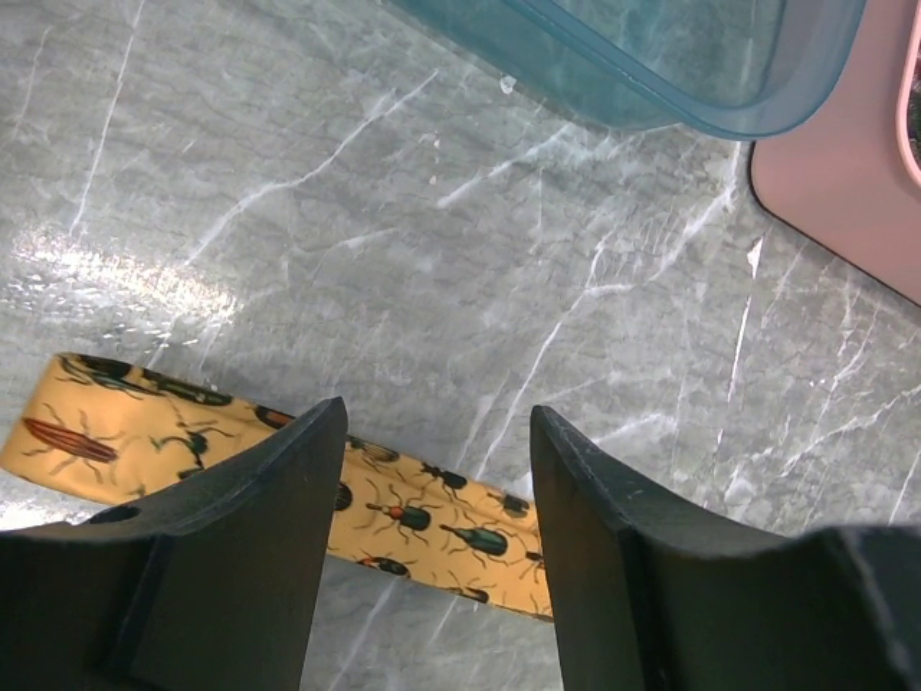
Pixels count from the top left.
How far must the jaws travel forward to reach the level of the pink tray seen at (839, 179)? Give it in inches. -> about 6.3 inches
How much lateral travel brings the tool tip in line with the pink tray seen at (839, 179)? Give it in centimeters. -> 19.1 centimeters right
